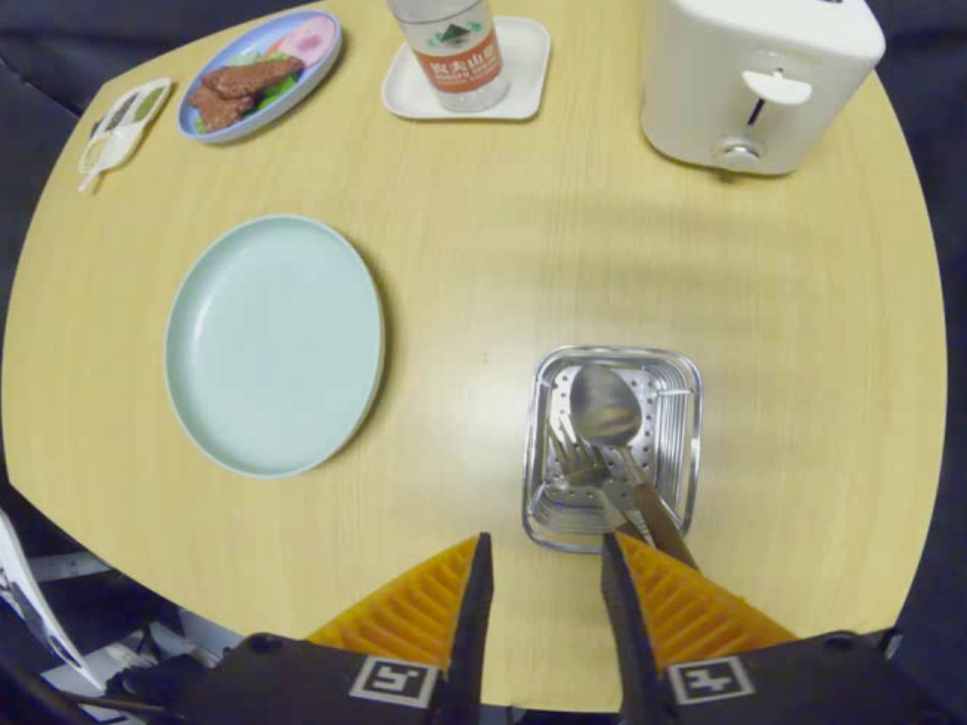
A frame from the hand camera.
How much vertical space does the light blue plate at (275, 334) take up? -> Its top is 0.024 m up.
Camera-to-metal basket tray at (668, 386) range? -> It's roughly 0.297 m from the lens.
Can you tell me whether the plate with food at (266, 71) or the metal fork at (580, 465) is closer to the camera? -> Pretty sure it's the metal fork.
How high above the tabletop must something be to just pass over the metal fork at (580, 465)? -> It reaches 0.023 m.
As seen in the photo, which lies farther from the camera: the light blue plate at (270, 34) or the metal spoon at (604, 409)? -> The light blue plate sits farther back.
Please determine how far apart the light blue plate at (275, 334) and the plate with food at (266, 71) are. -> The distance is about 0.308 m.
